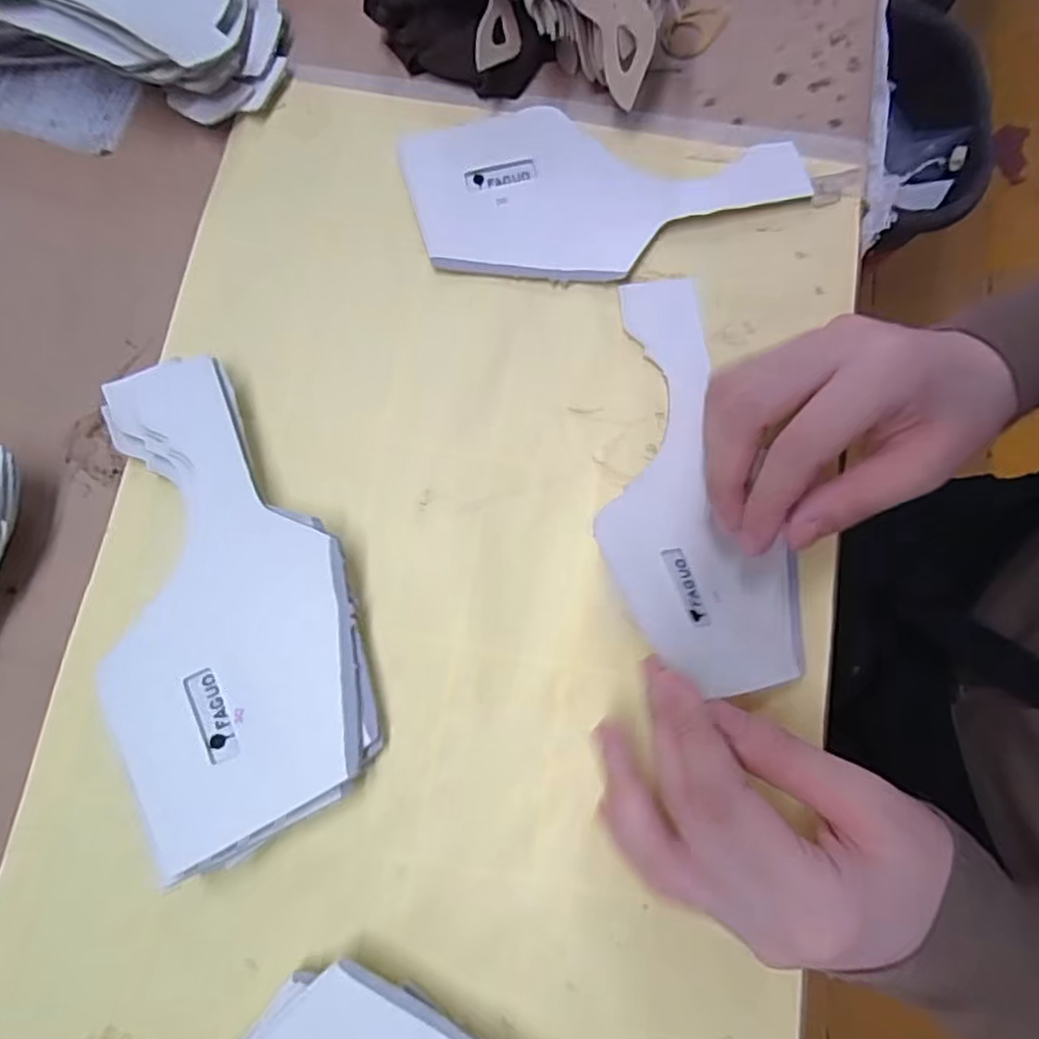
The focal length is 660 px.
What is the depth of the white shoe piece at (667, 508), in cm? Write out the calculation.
Edges: (622, 285), (770, 689)
Real span ≈ 18.7 cm
Span in the image = sqrt((770 - 622)^2 + (689 - 285)^2) = 430 px
Depth = focal length * real span / span in the image = 660 * 18.7 / 430 = 28.7 cm
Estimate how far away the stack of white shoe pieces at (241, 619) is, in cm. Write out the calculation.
Edges: (155, 364), (275, 836)
Real span ≈ 19.8 cm
Span in the image = sqrt((275 - 155)^2 + (836 - 364)^2) = 487 px
Depth = focal length * real span / span in the image = 660 * 19.8 / 487 = 26.8 cm
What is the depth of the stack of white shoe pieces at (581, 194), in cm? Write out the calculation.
Edges: (400, 162), (813, 194)
Real span ≈ 20.1 cm
Span in the image = sqrt((813 - 400)^2 + (194 - 162)^2) = 414 px
Depth = focal length * real span / span in the image = 660 * 20.1 / 414 = 32.0 cm
